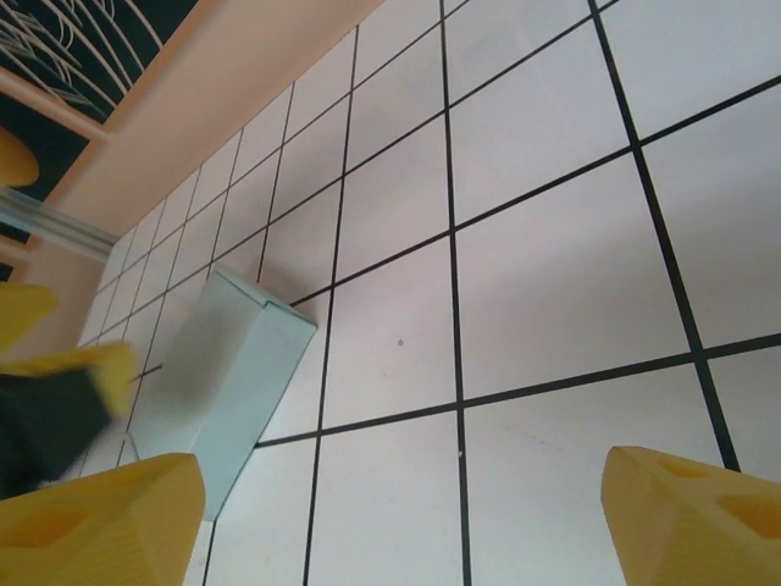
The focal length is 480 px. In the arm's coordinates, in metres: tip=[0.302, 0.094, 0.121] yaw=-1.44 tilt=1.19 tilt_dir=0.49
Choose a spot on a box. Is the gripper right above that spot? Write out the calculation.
Box: at (221, 380)
Going straight down, the gripper lands at: (617, 534)
Offset right in the image: about -0.200 m
Offset up in the image: about 0.101 m
Image right, in the arm's axes = (cos(yaw), sin(yaw)) = (cos(-1.44), sin(-1.44)) = (0.130, -0.991)
Image up, in the arm's axes = (-sin(yaw), cos(yaw)) = (0.991, 0.130)
Move = offset right * image right + offset up * image up = -0.200 * (0.130, -0.991) + 0.101 * (0.991, 0.130) = (0.074, 0.211) m
New position = tip + move = (0.302, 0.094) + (0.074, 0.211) = (0.376, 0.305) m
Distance to move = sqrt(0.074^2 + 0.211^2) = 0.224 m
Lined up (within 0.02 m)? 0.224 >= 0.02, so no
